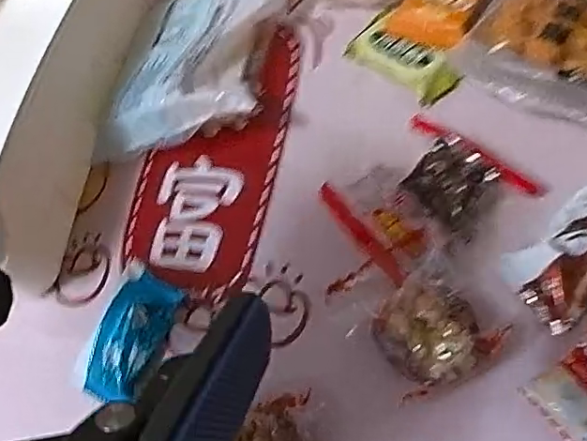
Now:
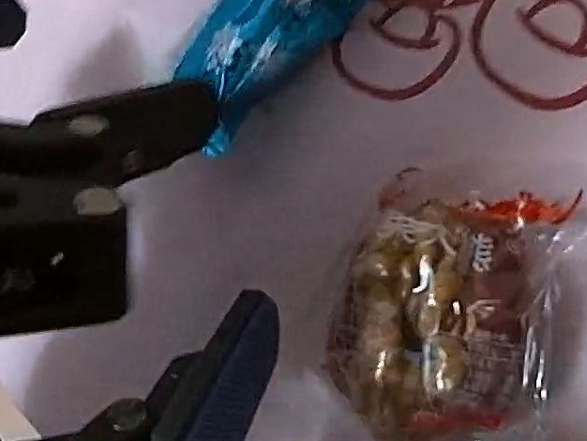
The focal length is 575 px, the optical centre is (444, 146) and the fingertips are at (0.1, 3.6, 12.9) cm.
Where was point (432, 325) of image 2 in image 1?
out of view
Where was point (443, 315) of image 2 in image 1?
out of view
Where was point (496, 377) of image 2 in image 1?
out of view
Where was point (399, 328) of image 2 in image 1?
out of view
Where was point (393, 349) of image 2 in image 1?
out of view
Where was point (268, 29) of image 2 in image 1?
[131, 341]
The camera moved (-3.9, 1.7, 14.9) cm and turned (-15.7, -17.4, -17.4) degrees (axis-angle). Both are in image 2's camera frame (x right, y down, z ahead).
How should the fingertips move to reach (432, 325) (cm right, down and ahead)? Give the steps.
In image 1: out of view, so can't triangulate
Depth by eye ≈ 11.0 cm
Right of the camera = (x - centre x) * depth / focal length = (432 - 444) * 11.0 / 575 = -0.2 cm
Down from the camera = (y - centre y) * depth / focal length = (325 - 146) * 11.0 / 575 = 3.4 cm
From the fingertips = (right, down, depth) - fingertips = (-0.2, 3.4, 11.0) - (0.1, 3.6, 12.9) = (-0.3, -0.2, -1.9) cm
Between the fingers? yes
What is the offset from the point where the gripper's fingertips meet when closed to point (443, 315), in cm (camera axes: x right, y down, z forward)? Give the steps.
In image 1: out of view, so can't triangulate
Depth by eye ≈ 11.0 cm
Right of the camera = (x - centre x) * depth / focal length = (443 - 444) * 11.0 / 575 = 0.0 cm
Down from the camera = (y - centre y) * depth / focal length = (315 - 146) * 11.0 / 575 = 3.2 cm
From the fingertips = (right, down, depth) - fingertips = (0.0, 3.2, 11.0) - (0.1, 3.6, 12.9) = (-0.1, -0.4, -1.9) cm
Between the fingers? yes
